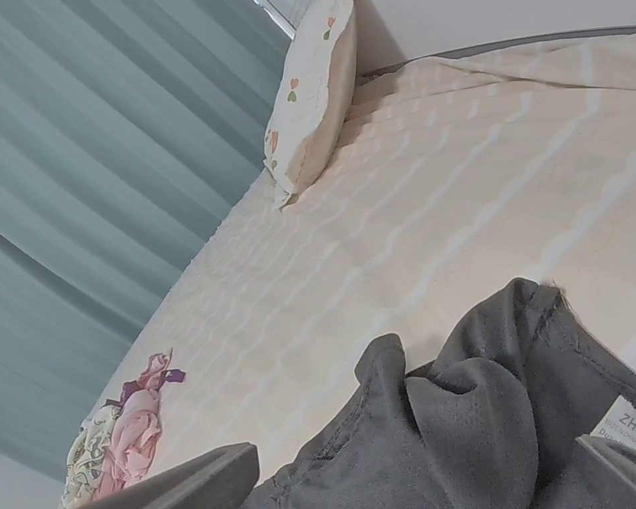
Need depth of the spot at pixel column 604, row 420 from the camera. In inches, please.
It's 3.8 inches away.
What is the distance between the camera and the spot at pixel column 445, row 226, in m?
0.267 meters from the camera.
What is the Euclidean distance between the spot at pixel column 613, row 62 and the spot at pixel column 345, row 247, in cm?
My estimate is 30.7 centimeters.
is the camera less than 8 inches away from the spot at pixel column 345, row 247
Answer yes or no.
No.
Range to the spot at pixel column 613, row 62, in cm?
Its depth is about 18.6 centimeters.
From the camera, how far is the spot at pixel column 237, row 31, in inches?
The camera is 54.3 inches from the spot at pixel column 237, row 31.
